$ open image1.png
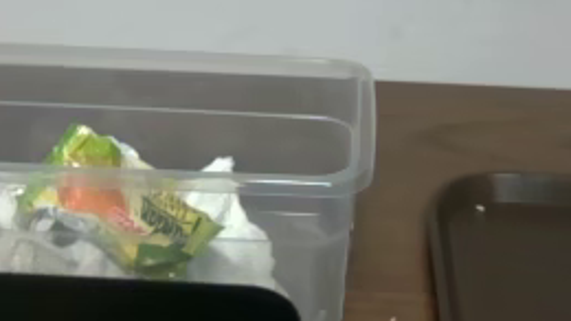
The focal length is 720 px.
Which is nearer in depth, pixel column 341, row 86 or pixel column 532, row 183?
Pixel column 341, row 86.

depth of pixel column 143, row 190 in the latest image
29.3 cm.

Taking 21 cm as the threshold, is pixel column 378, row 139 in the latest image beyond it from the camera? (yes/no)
Yes.

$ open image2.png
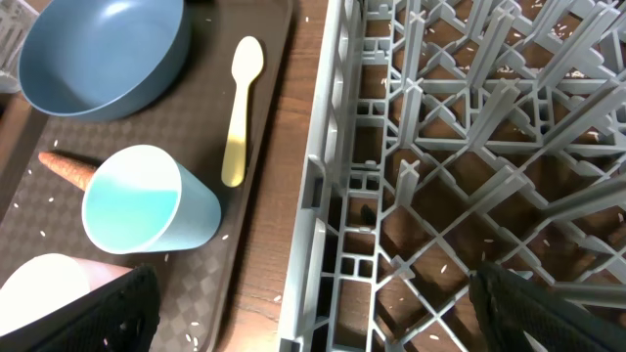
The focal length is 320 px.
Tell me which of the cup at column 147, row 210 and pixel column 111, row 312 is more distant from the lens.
The cup at column 147, row 210.

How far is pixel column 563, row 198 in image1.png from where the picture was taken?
43.8 cm.

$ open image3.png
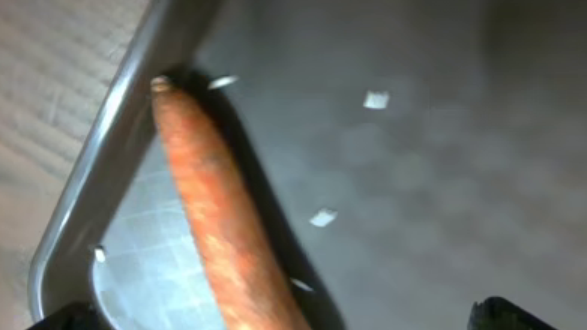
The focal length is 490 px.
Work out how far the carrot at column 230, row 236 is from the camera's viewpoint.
13.9 cm.

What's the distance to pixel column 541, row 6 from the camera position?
13.3 cm.

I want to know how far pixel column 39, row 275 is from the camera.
16.6 cm.

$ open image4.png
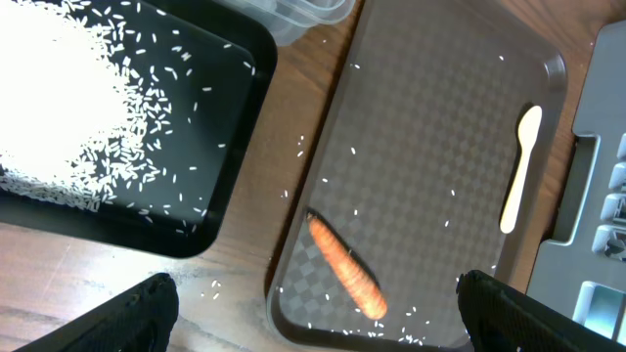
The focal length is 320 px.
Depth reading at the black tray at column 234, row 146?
27.1 cm.

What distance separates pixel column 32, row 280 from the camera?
23.3 cm.

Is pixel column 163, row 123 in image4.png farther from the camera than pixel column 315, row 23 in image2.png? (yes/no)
No.

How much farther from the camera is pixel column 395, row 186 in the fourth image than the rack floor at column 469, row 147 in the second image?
8.7 cm.

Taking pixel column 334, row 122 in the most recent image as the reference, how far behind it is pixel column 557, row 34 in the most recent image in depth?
10.6 cm.

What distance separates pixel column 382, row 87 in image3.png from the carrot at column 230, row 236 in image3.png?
6.1 cm.

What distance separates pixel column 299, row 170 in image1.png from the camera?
41.3 cm.

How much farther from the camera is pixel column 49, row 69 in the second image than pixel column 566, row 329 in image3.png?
18.5 cm.

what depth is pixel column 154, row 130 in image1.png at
41.7 cm.

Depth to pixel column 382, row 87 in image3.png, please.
14.1 cm.

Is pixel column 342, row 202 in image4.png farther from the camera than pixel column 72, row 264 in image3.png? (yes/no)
Yes.

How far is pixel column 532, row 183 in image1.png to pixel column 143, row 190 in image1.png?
26.1 cm.

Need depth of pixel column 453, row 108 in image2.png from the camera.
26.9 cm.

